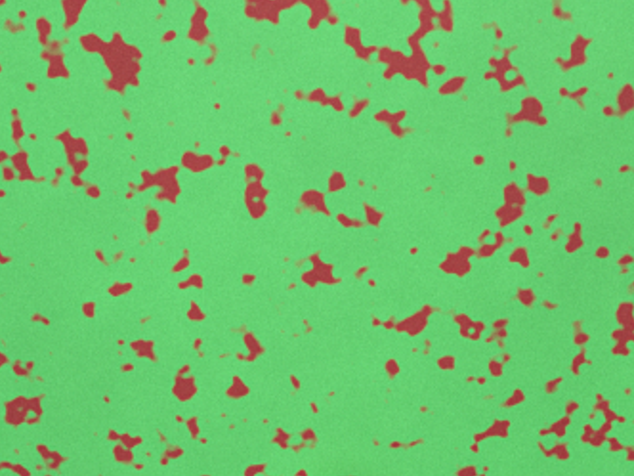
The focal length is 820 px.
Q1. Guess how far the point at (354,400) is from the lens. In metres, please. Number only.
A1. 0.184

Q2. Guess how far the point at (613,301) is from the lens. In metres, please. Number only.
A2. 0.170

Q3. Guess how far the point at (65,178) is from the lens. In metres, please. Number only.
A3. 0.178

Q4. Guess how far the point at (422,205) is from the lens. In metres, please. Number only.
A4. 0.170

